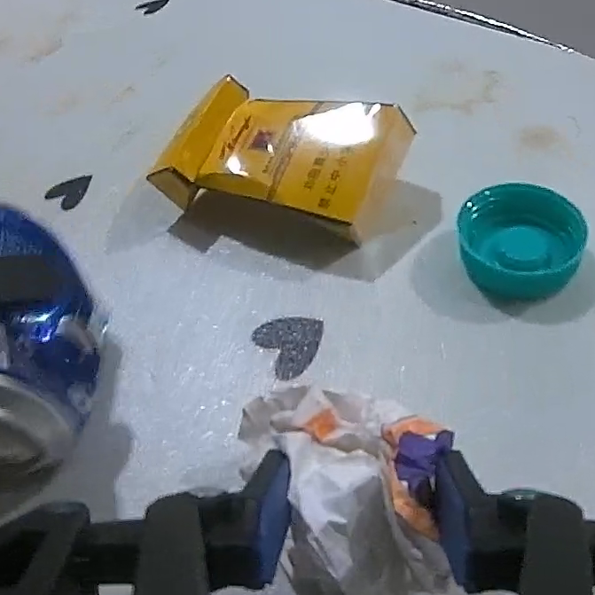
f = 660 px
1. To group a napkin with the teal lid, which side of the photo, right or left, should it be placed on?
Right.
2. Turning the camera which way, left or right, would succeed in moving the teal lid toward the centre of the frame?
Right.
